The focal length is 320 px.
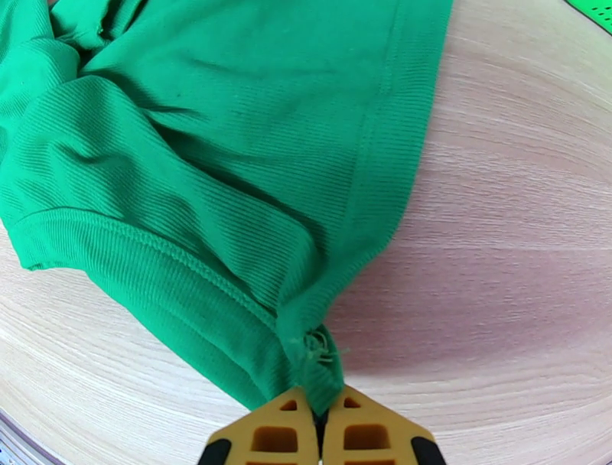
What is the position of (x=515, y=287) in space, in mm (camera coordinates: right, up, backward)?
(88, -21, -120)

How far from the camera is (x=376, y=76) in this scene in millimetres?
115

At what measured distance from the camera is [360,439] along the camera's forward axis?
0.07 m

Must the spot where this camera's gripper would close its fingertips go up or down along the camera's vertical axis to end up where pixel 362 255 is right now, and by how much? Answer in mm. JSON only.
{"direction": "up", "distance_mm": 43}

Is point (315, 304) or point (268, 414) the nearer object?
point (268, 414)

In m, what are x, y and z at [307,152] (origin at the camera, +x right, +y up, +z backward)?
(-0.003, 0.033, -0.118)

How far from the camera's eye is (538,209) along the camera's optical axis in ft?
0.38

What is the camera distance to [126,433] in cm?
13.3

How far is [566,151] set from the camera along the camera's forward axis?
11.4 centimetres

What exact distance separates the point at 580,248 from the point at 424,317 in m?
0.09

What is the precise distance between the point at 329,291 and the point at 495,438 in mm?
129

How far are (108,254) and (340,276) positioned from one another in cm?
9.9

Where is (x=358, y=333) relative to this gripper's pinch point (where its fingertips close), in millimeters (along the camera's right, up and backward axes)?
(15, 12, -34)

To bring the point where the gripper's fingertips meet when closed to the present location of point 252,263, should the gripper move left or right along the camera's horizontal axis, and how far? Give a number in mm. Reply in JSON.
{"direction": "left", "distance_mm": 26}

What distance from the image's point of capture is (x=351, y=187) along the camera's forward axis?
118 millimetres

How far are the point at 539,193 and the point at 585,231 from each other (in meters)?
0.04

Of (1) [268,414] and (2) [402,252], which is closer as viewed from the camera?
(1) [268,414]

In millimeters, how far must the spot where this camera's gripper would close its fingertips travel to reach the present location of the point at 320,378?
14

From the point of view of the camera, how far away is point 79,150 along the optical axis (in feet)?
0.38

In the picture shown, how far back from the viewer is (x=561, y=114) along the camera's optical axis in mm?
113

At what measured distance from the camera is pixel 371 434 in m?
0.07

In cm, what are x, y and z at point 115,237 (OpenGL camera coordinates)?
(-8.5, 0.1, -11.8)

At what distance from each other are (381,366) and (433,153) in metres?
0.09
